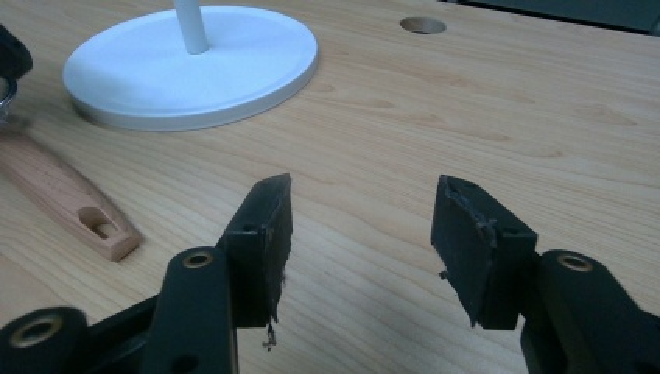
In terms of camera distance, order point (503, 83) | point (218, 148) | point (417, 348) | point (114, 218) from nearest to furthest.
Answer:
point (417, 348) → point (114, 218) → point (218, 148) → point (503, 83)

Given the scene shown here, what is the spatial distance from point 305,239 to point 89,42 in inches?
11.02

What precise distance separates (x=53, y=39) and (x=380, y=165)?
0.346 m

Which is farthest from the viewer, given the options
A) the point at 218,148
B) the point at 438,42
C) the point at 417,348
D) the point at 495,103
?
the point at 438,42

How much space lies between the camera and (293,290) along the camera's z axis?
150 millimetres

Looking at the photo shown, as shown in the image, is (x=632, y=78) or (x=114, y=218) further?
(x=632, y=78)

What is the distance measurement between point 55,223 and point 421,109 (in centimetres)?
23.3

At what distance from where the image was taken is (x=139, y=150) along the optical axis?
0.213 meters

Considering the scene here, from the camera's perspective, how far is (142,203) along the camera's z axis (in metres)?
0.183

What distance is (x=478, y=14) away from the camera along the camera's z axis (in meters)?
0.375

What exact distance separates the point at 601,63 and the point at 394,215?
271 mm

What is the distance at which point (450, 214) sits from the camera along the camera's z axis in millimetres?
91

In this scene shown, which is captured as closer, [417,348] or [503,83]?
[417,348]

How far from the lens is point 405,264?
15.9 cm

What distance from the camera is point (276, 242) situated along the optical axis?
8.3 cm

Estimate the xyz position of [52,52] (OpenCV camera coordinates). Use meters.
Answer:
(-0.254, -0.124, 0.308)

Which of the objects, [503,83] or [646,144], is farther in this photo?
[503,83]

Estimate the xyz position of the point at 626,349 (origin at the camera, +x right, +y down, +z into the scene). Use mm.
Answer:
(44, 24, 50)

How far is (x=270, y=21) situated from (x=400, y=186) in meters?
0.237

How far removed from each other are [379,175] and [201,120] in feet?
0.405

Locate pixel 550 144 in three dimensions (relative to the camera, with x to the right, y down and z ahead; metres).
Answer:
(0.146, -0.029, 0.221)

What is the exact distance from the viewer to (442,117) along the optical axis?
24.0 cm

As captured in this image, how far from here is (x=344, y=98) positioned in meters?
0.254
